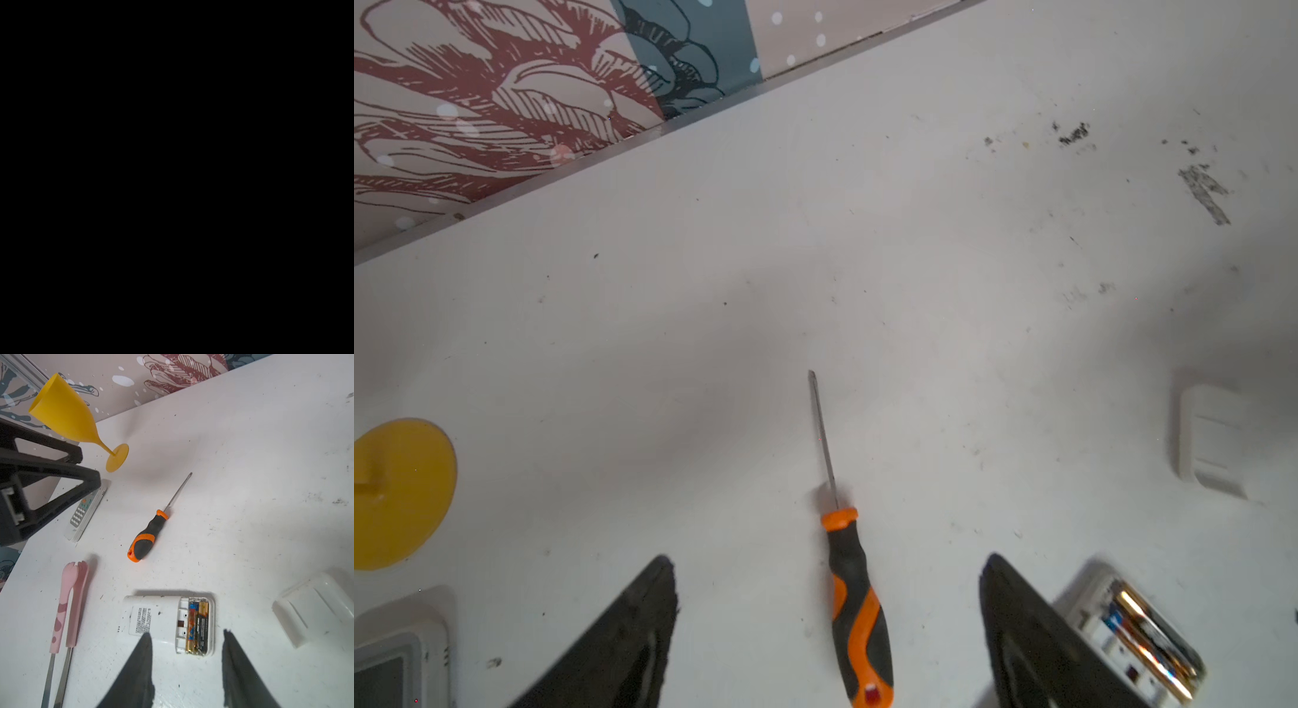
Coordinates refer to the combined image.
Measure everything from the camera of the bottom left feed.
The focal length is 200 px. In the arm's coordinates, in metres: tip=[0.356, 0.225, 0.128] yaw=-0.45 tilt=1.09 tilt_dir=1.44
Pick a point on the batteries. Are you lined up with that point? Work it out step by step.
Batteries: pixel (199, 627)
Where the gripper would land if lowered vertically: (250, 646)
Gap right in the picture ~ -0.045 m
Gap up in the picture ~ 0.017 m
Picture right, in the arm's axes = (cos(yaw), sin(yaw)) = (cos(-0.45), sin(-0.45)) = (0.900, -0.435)
Picture up, in the arm's axes = (-sin(yaw), cos(yaw)) = (0.435, 0.900)
Move = gap right * picture right + gap up * picture up = -0.045 * (0.900, -0.435) + 0.017 * (0.435, 0.900) = (-0.033, 0.035) m
Target = tip + move = (0.356, 0.225) + (-0.033, 0.035) = (0.323, 0.260) m
Distance to move = sqrt((-0.033)**2 + 0.035**2) = 0.048 m
Lined up (within 0.02 m)? 0.048 >= 0.02, so no
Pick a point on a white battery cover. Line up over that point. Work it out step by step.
White battery cover: pixel (315, 607)
Where the gripper would land if lowered vertically: (250, 646)
Gap right in the picture ~ 0.060 m
Gap up in the picture ~ 0.025 m
Picture right, in the arm's axes = (cos(yaw), sin(yaw)) = (cos(-0.45), sin(-0.45)) = (0.900, -0.435)
Picture up, in the arm's axes = (-sin(yaw), cos(yaw)) = (0.435, 0.900)
Move = gap right * picture right + gap up * picture up = 0.060 * (0.900, -0.435) + 0.025 * (0.435, 0.900) = (0.065, -0.004) m
Target = tip + move = (0.356, 0.225) + (0.065, -0.004) = (0.421, 0.221) m
Distance to move = sqrt(0.065**2 + (-0.004)**2) = 0.065 m
Lined up before the move (within 0.02 m)? 0.065 >= 0.02, so no
